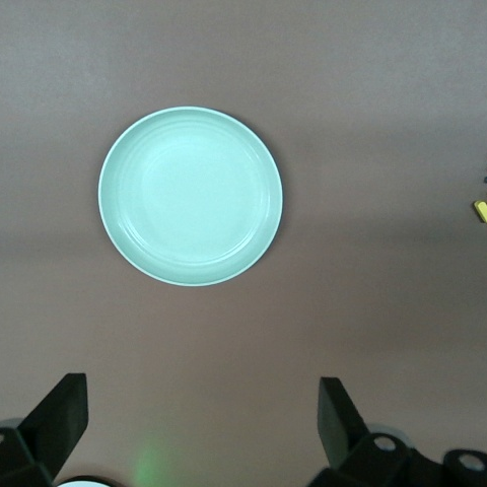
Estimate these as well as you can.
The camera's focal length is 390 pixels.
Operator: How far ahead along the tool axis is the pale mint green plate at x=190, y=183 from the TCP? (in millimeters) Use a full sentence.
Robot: Only counting the approach direction, the pale mint green plate at x=190, y=183 is forward of the fingertip plane by 287 mm.
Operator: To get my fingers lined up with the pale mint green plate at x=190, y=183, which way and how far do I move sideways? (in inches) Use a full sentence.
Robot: The left-right offset of the pale mint green plate at x=190, y=183 with respect to the end effector is 1.3 in left.
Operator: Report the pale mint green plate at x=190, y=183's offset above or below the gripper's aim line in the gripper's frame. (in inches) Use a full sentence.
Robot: For the arm to point straight at the pale mint green plate at x=190, y=183, its up/down shift in gripper coordinates is 4.3 in up.
